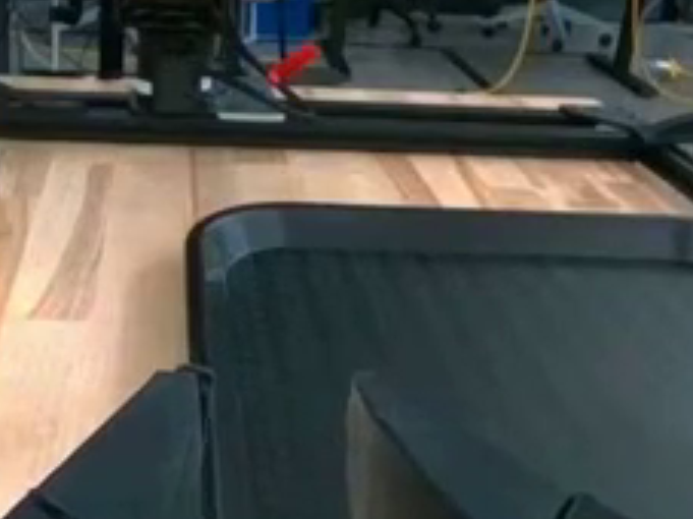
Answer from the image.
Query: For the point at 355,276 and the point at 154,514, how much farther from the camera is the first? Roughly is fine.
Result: I'd say 19 inches.
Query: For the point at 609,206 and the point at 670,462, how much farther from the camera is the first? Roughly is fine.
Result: I'd say 11 inches.
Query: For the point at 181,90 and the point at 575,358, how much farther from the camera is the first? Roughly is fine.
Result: I'd say 9 inches.
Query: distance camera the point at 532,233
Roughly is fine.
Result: Approximately 24 inches.
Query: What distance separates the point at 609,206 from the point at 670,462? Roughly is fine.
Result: Roughly 12 inches.
